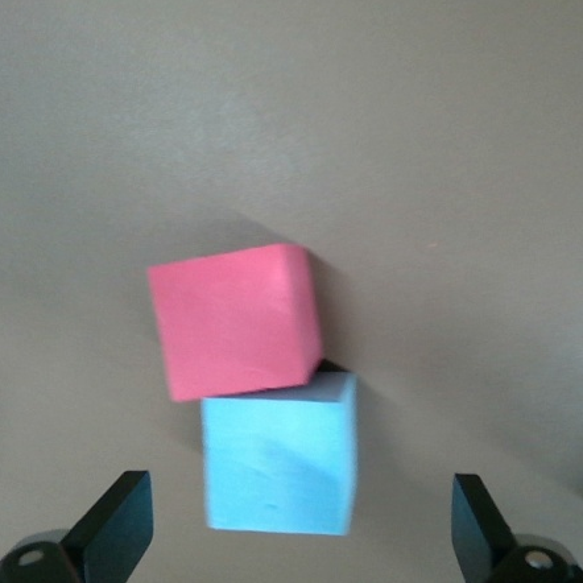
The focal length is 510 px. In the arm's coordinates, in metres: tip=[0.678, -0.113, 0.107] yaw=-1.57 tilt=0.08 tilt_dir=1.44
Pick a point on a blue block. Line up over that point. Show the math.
Blue block: pixel (281, 445)
Spot straight below the gripper: (319, 446)
Offset right in the picture ≈ -0.016 m
Offset up in the picture ≈ 0.001 m
Picture right, in the arm's axes = (cos(yaw), sin(yaw)) = (cos(-1.57), sin(-1.57)) = (0.001, -1.000)
Picture up, in the arm's axes = (-sin(yaw), cos(yaw)) = (1.000, 0.001)
Move = offset right × picture right + offset up × picture up = -0.016 × (0.001, -1.000) + 0.001 × (1.000, 0.001) = (0.001, 0.016) m
Goal = tip + move = (0.678, -0.113) + (0.001, 0.016) = (0.679, -0.097) m
Distance to move = √(0.001² + 0.016²) = 0.016 m
Lined up before moving (within 0.02 m)? 0.016 < 0.02, so yes
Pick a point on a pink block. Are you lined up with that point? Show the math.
Pink block: pixel (238, 315)
Spot straight below the gripper: (319, 446)
Offset right in the picture ≈ -0.032 m
Offset up in the picture ≈ 0.056 m
Picture right, in the arm's axes = (cos(yaw), sin(yaw)) = (cos(-1.57), sin(-1.57)) = (0.001, -1.000)
Picture up, in the arm's axes = (-sin(yaw), cos(yaw)) = (1.000, 0.001)
Move = offset right × picture right + offset up × picture up = -0.032 × (0.001, -1.000) + 0.056 × (1.000, 0.001) = (0.056, 0.032) m
Goal = tip + move = (0.678, -0.113) + (0.056, 0.032) = (0.734, -0.081) m
Distance to move = √(0.056² + 0.032²) = 0.064 m
Lined up (within 0.02 m)? 0.064 ≥ 0.02, so no
